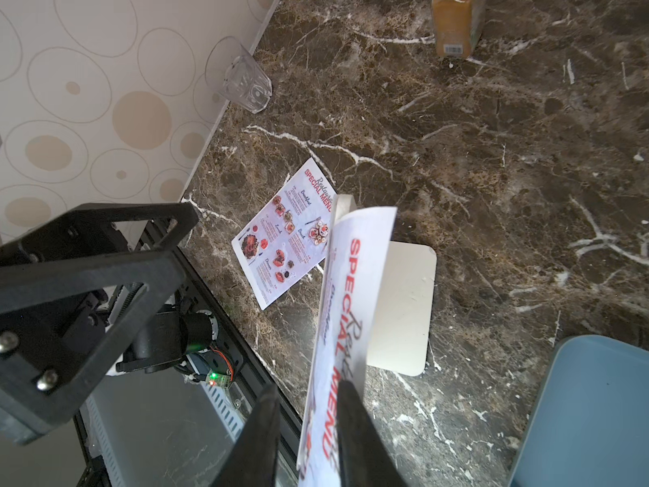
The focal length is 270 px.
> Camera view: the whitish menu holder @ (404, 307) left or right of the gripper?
right
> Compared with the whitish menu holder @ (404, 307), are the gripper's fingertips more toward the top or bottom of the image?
bottom
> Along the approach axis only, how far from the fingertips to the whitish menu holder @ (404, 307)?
20.1 centimetres
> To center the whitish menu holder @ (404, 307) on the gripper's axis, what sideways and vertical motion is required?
11.6 centimetres to the right, then 12.5 centimetres down
